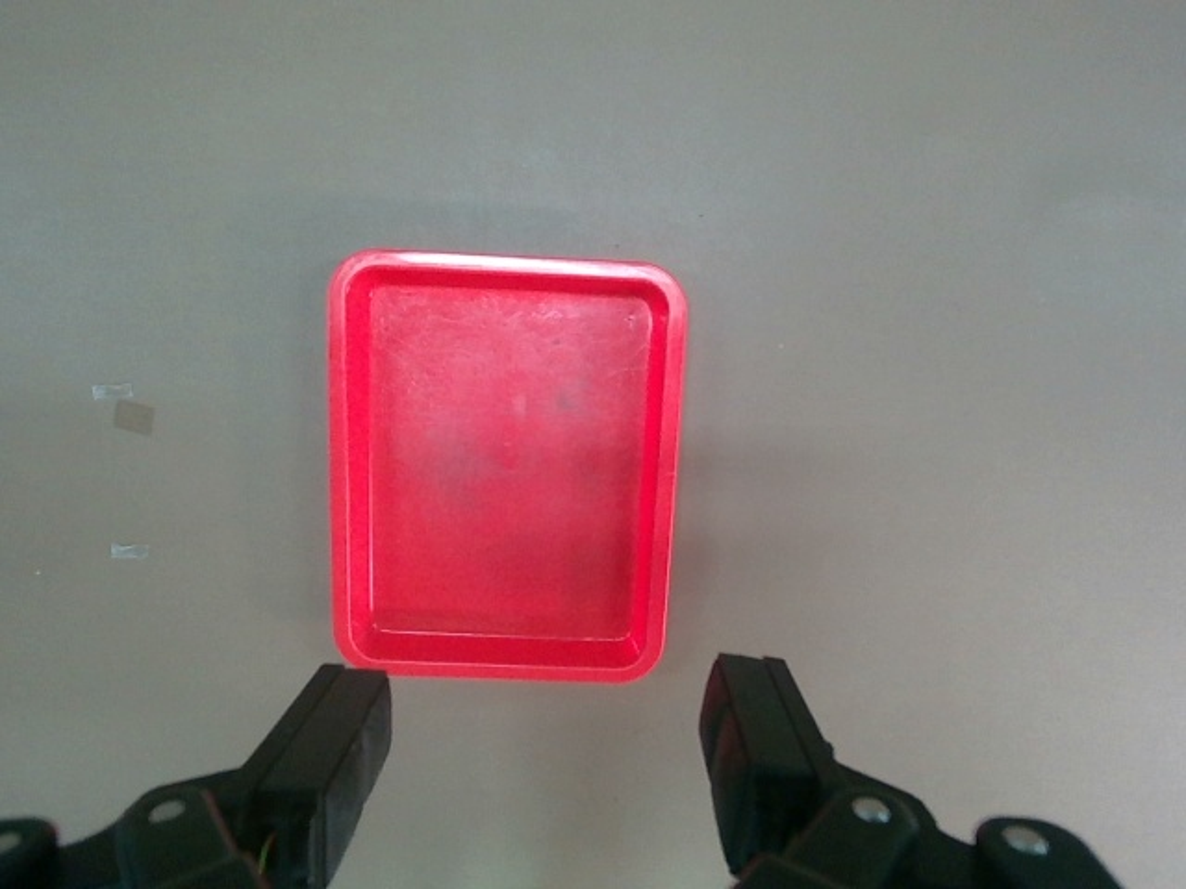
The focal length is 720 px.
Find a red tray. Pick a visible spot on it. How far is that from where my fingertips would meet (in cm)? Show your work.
Where the fingertips would meet: pixel (550, 708), depth ≈ 16.4 cm
Red tray: pixel (508, 389), depth ≈ 56.8 cm
Forward = object depth - fingertip depth = 56.8 - 16.4 = 40.4 cm
Right of the fingertips ≈ -6.0 cm
Down from the fingertips ≈ -10.5 cm
Distance = sqrt(forward^2 + right^2 + down^2) = sqrt(40.4^2 + (-6.0)^2 + (-10.5)^2) = 42.2 cm
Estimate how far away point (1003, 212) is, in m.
0.553
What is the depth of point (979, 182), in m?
0.549
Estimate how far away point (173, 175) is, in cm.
53.5
